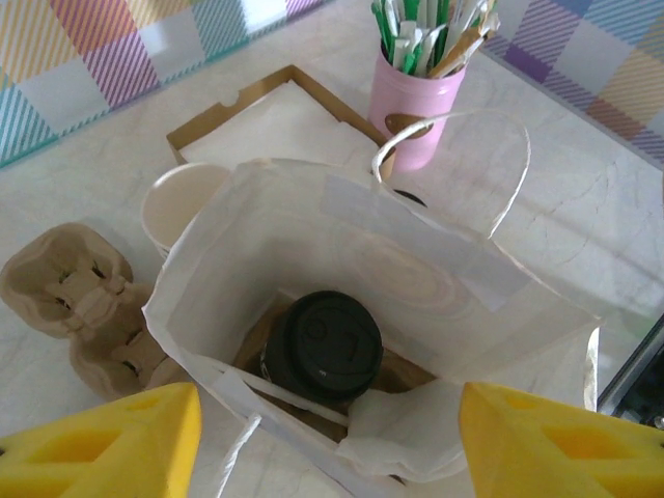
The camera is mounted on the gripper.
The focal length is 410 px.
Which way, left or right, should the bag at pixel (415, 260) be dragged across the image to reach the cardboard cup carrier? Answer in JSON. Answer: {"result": "left"}
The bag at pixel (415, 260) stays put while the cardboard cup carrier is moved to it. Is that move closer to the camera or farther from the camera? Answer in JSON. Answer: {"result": "closer"}
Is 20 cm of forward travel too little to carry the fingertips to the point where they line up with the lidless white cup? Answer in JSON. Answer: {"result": true}
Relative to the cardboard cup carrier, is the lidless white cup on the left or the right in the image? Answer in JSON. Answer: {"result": "right"}
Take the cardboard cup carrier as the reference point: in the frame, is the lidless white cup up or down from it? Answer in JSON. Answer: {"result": "up"}
